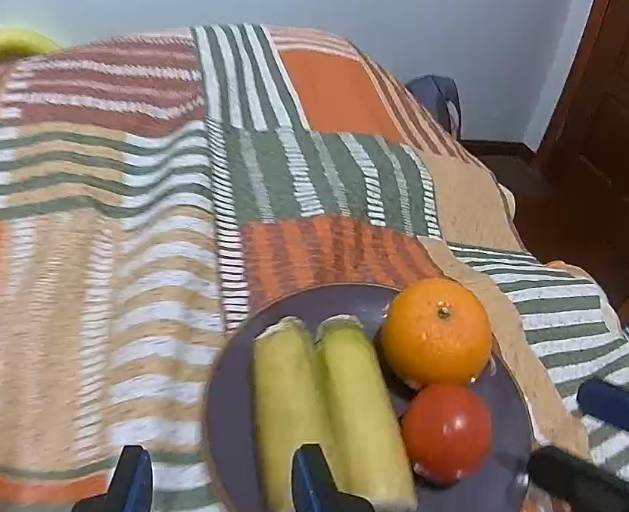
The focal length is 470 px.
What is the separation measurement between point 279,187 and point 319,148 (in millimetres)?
74

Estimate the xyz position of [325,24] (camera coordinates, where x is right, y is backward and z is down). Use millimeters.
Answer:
(60, -1293, -703)

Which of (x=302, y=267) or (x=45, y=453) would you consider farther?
(x=302, y=267)

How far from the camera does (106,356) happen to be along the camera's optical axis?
0.244m

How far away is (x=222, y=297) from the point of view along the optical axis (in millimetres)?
300

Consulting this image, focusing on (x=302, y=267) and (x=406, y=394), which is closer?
(x=406, y=394)

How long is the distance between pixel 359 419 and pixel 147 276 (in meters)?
0.157

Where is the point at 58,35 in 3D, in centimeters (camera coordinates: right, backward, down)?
(-59.5, -95.0, -58.6)

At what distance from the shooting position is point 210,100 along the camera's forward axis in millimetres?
430

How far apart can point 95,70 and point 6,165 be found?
0.161 metres

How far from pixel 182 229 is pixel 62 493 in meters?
0.186

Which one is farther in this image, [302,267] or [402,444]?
[302,267]

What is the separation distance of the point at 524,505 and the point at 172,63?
0.510m

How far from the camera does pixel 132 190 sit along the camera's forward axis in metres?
0.352

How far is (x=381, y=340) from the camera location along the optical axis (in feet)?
0.882

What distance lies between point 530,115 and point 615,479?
2274mm

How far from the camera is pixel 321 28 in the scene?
129.9cm

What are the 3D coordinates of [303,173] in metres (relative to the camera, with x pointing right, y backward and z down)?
(-0.008, -0.403, -0.072)

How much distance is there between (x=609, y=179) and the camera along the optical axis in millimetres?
1753

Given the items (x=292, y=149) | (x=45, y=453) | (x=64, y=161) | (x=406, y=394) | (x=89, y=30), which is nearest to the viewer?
(x=45, y=453)

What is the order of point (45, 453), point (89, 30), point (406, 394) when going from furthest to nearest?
point (89, 30), point (406, 394), point (45, 453)

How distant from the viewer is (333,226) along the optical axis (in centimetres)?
36.0

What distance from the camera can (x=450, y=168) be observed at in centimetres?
49.8
